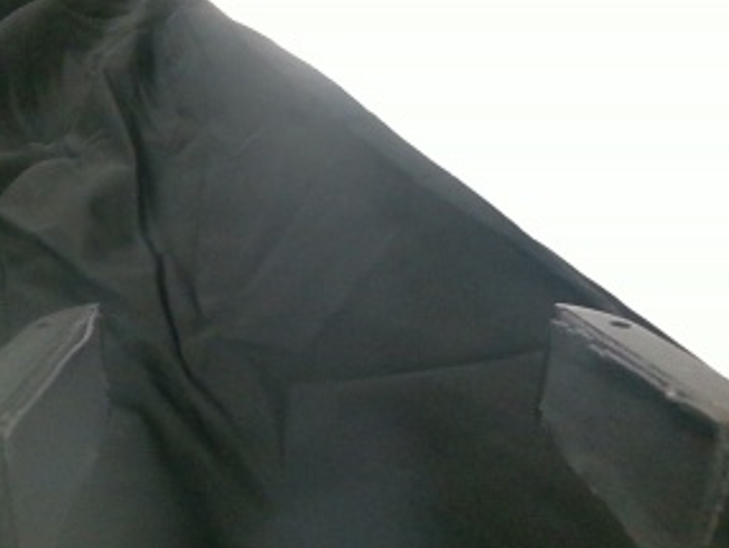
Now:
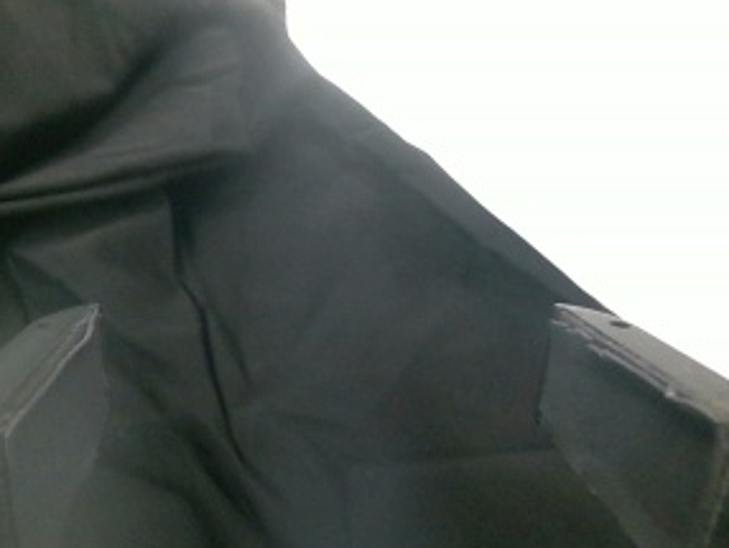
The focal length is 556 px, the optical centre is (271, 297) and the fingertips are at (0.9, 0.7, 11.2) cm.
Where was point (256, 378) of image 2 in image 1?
[206, 311]
